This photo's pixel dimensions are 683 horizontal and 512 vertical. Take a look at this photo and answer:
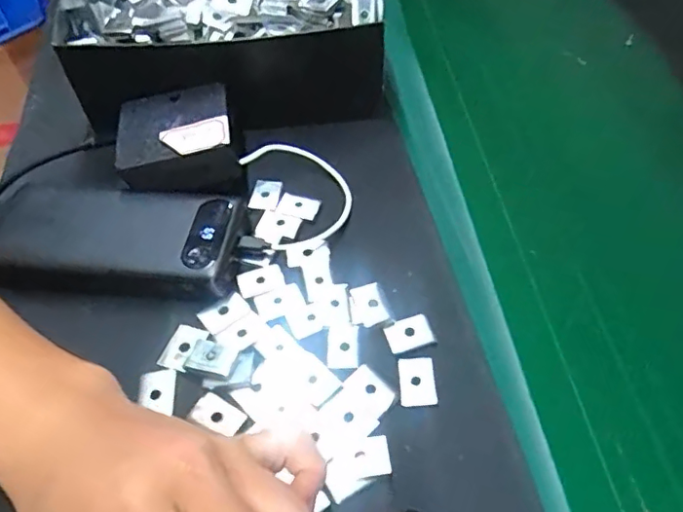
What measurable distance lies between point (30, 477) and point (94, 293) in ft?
0.519

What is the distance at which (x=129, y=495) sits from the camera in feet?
0.589

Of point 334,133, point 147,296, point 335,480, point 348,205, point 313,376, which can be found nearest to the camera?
point 335,480

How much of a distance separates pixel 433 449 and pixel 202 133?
0.836 feet

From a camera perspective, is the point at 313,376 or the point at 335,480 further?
the point at 313,376

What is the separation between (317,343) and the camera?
330mm

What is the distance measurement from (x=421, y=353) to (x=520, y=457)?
0.079 metres

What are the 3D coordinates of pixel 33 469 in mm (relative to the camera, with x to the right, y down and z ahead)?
(-116, 81, 216)

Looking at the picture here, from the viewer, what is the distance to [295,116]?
479 millimetres

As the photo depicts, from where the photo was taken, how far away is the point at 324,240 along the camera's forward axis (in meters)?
0.382

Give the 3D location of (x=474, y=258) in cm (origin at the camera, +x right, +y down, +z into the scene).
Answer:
(9.2, 0.2, 36.9)

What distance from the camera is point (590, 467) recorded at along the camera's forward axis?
0.291 meters

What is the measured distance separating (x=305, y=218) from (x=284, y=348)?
0.111 m

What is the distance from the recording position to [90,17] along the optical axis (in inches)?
17.25

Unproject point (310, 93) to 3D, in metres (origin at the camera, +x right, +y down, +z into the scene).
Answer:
(-0.026, -0.137, 0.463)

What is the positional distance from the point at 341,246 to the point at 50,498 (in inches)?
9.03

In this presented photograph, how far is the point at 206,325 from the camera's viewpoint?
1.115 feet

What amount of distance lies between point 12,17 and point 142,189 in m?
0.685

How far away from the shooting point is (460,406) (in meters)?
0.304

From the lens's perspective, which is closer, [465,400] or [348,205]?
[465,400]

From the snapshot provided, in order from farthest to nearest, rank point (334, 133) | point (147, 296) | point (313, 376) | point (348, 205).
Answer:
1. point (334, 133)
2. point (348, 205)
3. point (147, 296)
4. point (313, 376)

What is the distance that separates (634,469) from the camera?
0.293 metres
